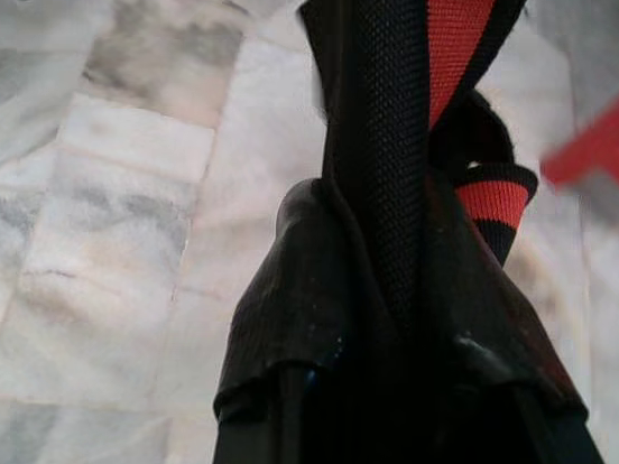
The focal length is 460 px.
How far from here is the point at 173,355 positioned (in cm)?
67.5

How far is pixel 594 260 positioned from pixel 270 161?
0.567 metres

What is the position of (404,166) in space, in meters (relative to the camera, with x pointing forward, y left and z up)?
(0.063, -0.013, 0.009)

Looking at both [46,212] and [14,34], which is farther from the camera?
[14,34]

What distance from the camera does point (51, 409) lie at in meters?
0.659

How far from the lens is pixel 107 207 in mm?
771

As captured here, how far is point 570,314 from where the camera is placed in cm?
72.3

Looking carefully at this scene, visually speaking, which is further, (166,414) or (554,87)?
(554,87)

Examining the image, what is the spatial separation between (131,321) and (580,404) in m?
0.715

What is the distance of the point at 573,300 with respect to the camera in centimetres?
73.0

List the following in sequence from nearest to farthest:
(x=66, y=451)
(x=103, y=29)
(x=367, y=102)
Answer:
1. (x=367, y=102)
2. (x=66, y=451)
3. (x=103, y=29)

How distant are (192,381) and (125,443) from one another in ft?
0.402

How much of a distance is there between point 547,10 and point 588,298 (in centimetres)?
55.9

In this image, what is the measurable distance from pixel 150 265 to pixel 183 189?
5.49 inches

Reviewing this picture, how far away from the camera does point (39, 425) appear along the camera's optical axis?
0.652 metres

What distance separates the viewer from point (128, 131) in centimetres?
82.5

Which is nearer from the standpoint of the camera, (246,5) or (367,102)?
(367,102)

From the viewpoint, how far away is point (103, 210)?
771mm

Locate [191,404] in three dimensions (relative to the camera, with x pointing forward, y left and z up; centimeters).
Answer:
(64.9, 17.0, -24.7)

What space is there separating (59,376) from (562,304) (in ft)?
2.587

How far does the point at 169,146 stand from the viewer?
0.808 meters

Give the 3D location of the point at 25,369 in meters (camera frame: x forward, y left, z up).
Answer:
(0.682, 0.433, -0.209)

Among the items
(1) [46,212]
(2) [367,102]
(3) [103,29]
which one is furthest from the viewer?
(3) [103,29]
